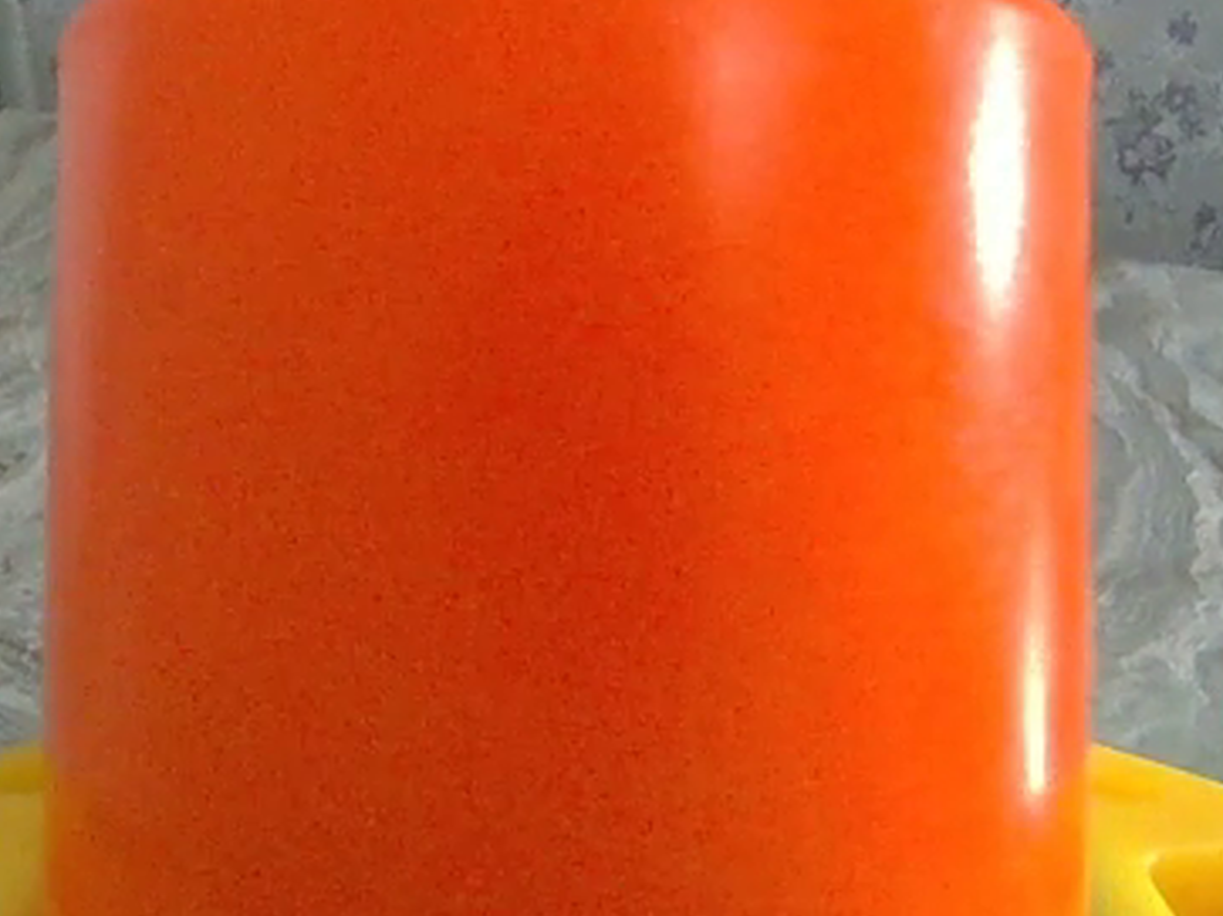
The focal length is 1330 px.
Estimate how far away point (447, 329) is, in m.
0.047
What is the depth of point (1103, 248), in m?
0.612
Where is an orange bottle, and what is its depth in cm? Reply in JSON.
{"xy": [572, 387], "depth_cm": 4.7}
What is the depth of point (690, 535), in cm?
4.8
